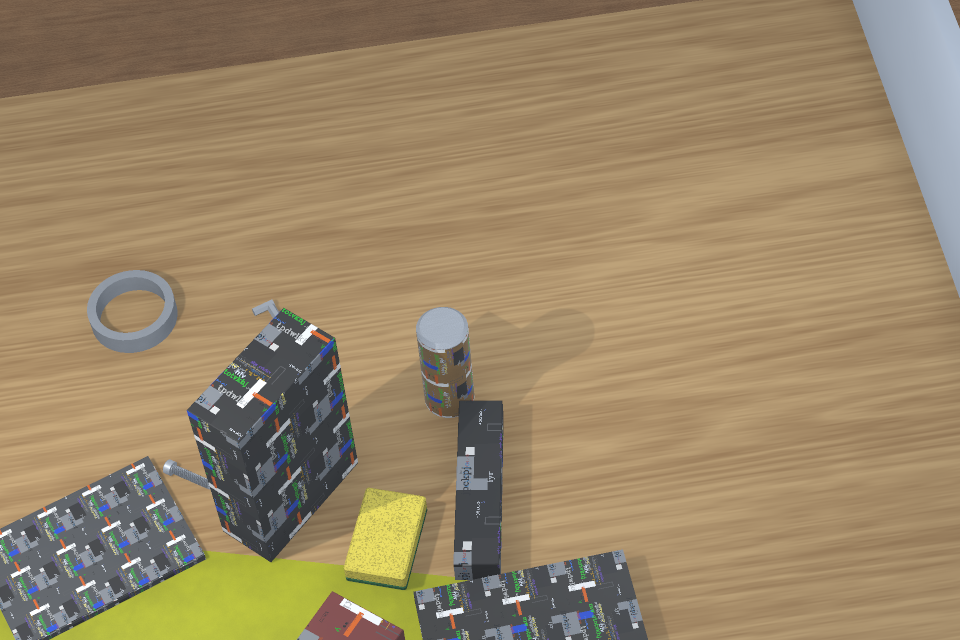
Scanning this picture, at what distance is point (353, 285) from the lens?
87.81 inches

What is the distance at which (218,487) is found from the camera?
196.4 centimetres

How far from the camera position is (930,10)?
6.997ft

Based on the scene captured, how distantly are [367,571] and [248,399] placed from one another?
23.5 cm

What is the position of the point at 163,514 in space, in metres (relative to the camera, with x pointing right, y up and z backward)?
(-0.324, -0.199, -2.054)

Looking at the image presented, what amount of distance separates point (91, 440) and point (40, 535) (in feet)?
0.42

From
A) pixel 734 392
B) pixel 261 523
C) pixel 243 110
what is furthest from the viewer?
pixel 243 110

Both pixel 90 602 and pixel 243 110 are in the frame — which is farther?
pixel 243 110

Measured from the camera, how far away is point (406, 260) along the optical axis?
224.7cm

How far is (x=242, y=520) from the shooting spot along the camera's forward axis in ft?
6.53

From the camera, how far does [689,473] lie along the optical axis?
6.780 ft

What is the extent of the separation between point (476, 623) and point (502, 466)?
0.19 meters

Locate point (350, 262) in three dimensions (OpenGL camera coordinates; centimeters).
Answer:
(-14.5, 6.5, -225.0)

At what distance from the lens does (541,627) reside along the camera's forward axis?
1947 millimetres

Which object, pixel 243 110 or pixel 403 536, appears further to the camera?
pixel 243 110

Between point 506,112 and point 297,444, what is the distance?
1.956 feet

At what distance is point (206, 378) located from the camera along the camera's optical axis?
2.17 metres
